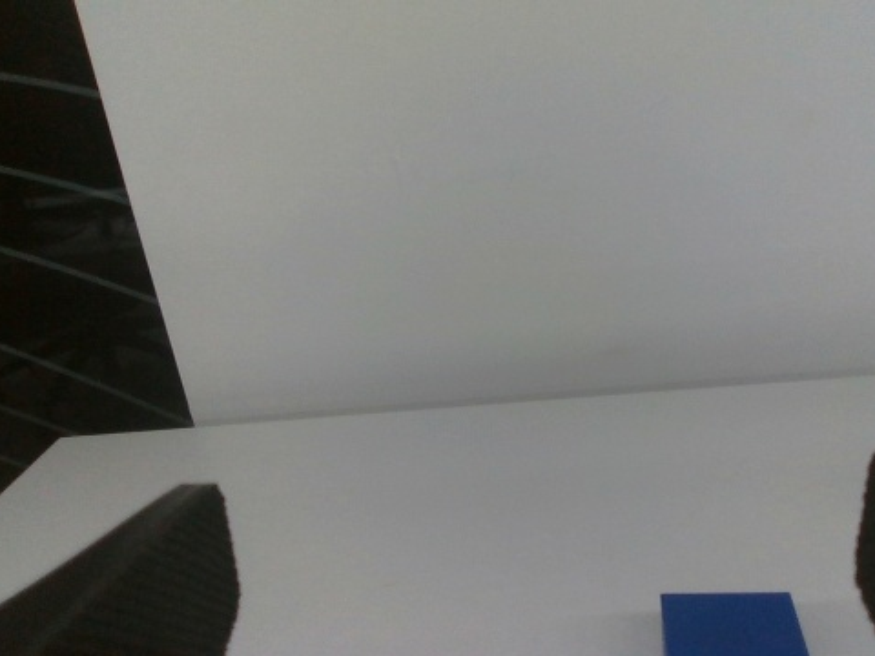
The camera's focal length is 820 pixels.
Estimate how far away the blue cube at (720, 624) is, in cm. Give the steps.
True size ~ 5.2 cm
Endpoints: (662, 624), (799, 624)
Apparent size = 799 - 662 = 137 px
Depth = focal length * true size / apparent size = 820 * 5.2 / 137 = 31.1 cm
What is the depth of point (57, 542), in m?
0.493
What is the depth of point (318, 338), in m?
0.641
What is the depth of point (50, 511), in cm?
52.8
